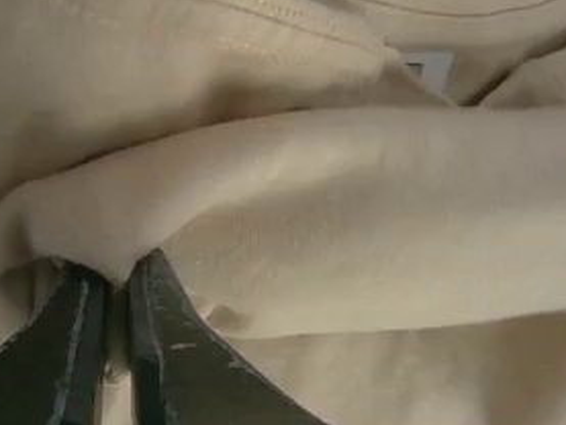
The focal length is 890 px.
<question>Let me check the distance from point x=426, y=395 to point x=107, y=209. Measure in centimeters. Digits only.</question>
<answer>13.2</answer>
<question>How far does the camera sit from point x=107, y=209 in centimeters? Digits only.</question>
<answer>12.7</answer>
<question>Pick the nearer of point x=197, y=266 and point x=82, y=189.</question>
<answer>point x=82, y=189</answer>
